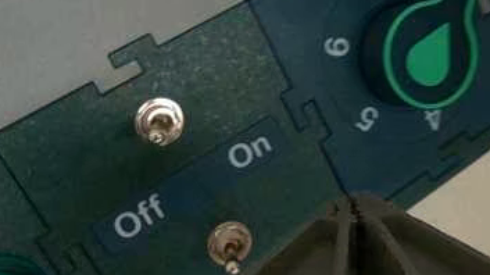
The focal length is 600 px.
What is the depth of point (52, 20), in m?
0.198
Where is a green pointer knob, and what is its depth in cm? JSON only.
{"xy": [419, 47], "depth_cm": 23.0}
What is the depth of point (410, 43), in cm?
22.8
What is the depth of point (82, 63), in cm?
20.3
